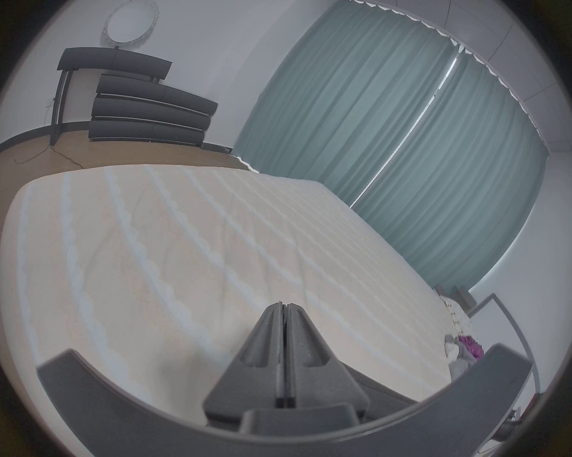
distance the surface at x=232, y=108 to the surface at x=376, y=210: 194 cm
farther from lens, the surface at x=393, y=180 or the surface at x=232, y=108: the surface at x=232, y=108
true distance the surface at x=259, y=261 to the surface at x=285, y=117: 182 cm
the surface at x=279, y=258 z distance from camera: 26 cm
